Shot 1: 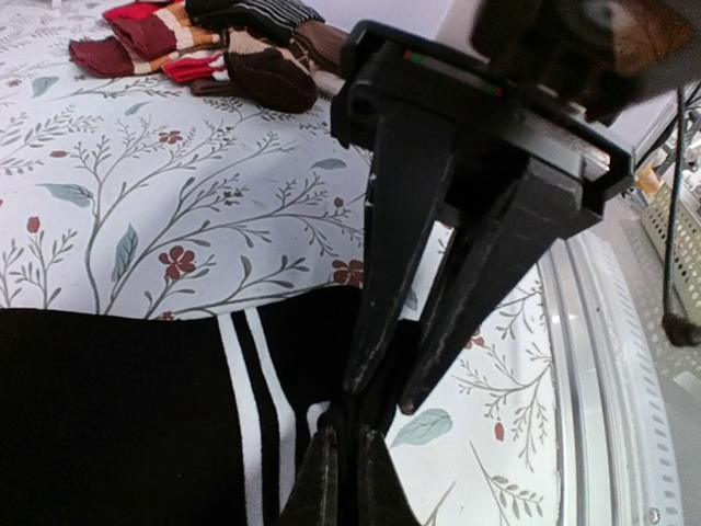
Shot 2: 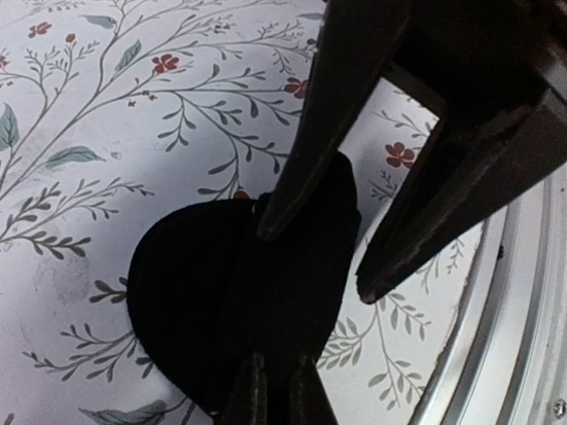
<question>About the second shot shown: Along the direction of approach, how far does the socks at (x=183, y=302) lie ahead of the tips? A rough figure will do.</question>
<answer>Close to 22 millimetres.</answer>
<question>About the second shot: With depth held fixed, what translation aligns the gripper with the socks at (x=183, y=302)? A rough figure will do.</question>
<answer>Move the gripper 32 millimetres to the left and 7 millimetres up.</answer>
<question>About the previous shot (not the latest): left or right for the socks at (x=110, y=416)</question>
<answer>From what I can see, left.</answer>
